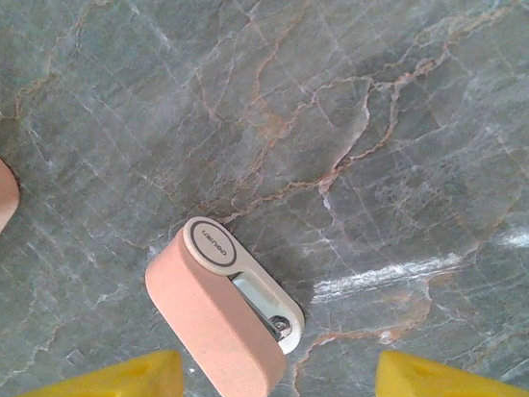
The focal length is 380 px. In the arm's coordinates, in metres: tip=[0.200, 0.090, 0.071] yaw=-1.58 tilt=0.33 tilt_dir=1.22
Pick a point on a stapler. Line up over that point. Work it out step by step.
Stapler: pixel (222, 311)
Where the gripper would land: (327, 268)
Error right in the picture ≈ -0.028 m
Error up in the picture ≈ -0.003 m
Picture right, in the arm's axes = (cos(yaw), sin(yaw)) = (cos(-1.58), sin(-1.58)) = (-0.009, -1.000)
Picture up, in the arm's axes = (-sin(yaw), cos(yaw)) = (1.000, -0.009)
Move = error right × picture right + error up × picture up = -0.028 × (-0.009, -1.000) + (-0.003) × (1.000, -0.009) = (-0.003, 0.028) m
New position = tip + move = (0.200, 0.090) + (-0.003, 0.028) = (0.197, 0.118) m
Length of the move = √((-0.003)² + 0.028²) = 0.028 m
Already lined up (within 0.02 m)? 0.028 ≥ 0.02, so no
